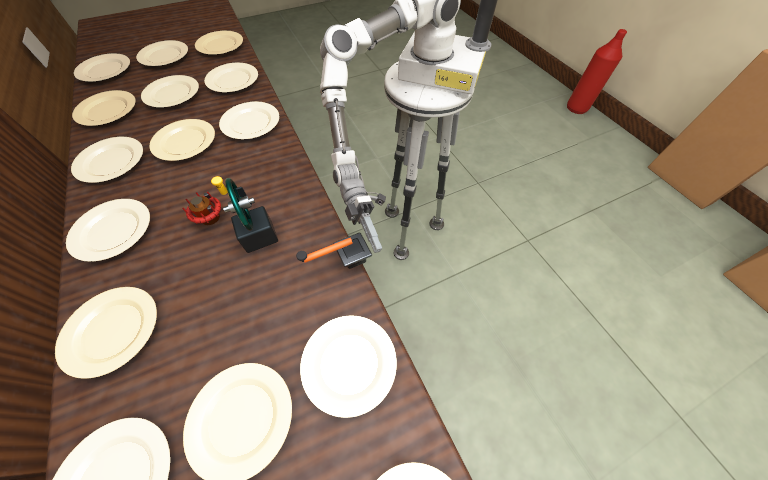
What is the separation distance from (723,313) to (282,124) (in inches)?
101.07

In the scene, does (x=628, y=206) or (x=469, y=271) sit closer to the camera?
(x=469, y=271)

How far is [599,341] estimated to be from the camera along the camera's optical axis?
1657 mm

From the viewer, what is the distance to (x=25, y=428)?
112.7cm

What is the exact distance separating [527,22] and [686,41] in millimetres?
1423

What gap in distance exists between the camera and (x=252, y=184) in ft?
3.945

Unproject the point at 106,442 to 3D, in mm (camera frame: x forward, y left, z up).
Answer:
(744, 667, -486)

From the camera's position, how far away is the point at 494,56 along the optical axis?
3.178 meters

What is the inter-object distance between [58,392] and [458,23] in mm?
4329

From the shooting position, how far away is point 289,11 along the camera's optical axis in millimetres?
3693

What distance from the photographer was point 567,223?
2.067 metres

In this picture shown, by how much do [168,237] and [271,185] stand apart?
0.392 m

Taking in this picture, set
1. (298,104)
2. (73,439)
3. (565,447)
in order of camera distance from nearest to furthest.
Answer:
1. (73,439)
2. (565,447)
3. (298,104)

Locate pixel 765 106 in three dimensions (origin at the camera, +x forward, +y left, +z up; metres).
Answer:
(1.692, -2.083, 0.729)

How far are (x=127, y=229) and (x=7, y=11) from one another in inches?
98.63

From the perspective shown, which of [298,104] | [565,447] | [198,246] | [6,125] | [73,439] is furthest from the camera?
[298,104]

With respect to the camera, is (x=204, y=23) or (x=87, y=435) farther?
(x=204, y=23)

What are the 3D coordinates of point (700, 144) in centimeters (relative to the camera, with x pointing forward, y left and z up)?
(200.4, -204.7, 61.8)

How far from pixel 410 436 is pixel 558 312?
4.395 feet

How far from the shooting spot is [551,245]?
1975 millimetres

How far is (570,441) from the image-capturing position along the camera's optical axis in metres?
1.418

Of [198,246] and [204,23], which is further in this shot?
[204,23]

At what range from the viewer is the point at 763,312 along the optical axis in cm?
174.7
